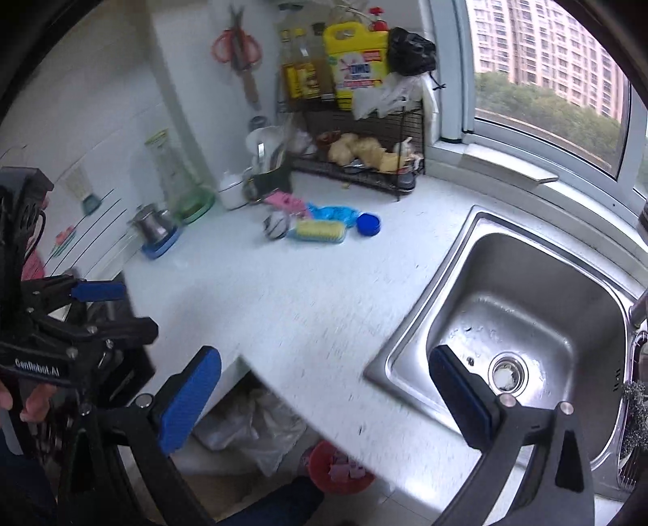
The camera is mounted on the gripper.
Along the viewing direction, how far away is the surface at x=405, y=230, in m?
I'd say 0.409 m.
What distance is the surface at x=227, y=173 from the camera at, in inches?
Somewhere near 20.7 in.
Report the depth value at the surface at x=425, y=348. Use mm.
Depth: 273 mm.
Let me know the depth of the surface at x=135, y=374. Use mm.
Looks like 300 mm.
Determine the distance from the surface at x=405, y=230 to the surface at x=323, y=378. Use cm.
Roughly 28.0 cm.
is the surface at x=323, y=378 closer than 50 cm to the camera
yes
